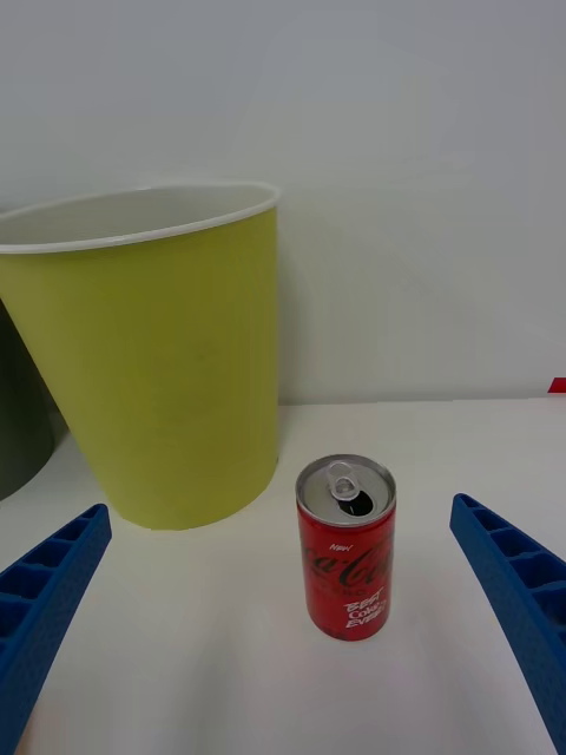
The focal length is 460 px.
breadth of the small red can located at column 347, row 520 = 4.7 cm
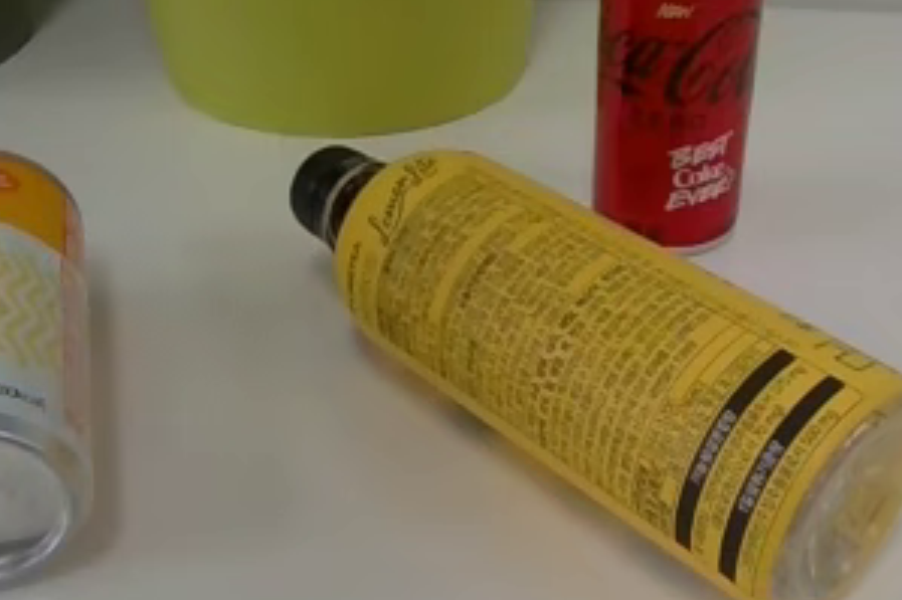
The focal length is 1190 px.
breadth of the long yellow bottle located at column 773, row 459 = 5.9 cm
